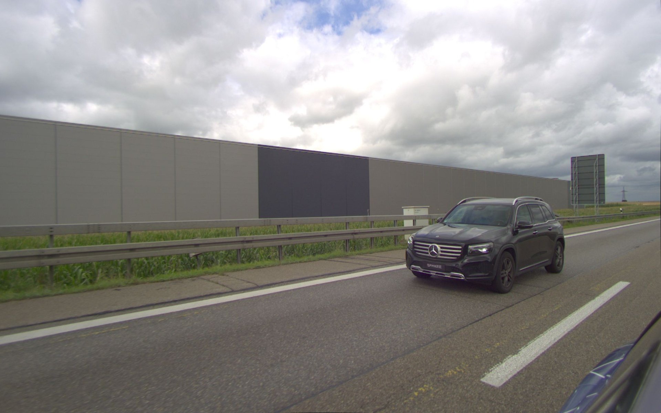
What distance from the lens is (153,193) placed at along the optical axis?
5221 cm

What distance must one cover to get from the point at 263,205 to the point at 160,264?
51146 mm

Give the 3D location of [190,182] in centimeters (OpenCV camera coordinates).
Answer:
(-2207, -312, 5569)

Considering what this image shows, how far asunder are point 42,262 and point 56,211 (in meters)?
49.1

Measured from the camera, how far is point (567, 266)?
26.1 ft

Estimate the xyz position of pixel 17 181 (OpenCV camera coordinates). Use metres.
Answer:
(-38.40, -2.53, 42.48)

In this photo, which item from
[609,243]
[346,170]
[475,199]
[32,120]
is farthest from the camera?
[346,170]

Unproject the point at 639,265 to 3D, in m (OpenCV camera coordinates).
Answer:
(7.63, 1.48, 8.34)

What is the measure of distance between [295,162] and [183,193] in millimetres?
22567

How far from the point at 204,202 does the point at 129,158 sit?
41.4 ft

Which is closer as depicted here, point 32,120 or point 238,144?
point 32,120

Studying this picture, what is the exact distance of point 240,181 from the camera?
201 ft

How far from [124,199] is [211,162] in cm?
1431

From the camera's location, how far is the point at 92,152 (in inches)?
1866

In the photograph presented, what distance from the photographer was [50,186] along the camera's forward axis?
44.5 metres

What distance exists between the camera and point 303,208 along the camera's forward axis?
228 ft

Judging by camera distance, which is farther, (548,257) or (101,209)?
(101,209)

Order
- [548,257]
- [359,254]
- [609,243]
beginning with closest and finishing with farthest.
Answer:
[548,257] < [359,254] < [609,243]

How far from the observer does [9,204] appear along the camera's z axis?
42.0 meters

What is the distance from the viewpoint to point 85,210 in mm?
46799

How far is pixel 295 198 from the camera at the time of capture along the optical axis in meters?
68.4

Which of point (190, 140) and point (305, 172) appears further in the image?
point (305, 172)

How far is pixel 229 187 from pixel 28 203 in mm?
26744
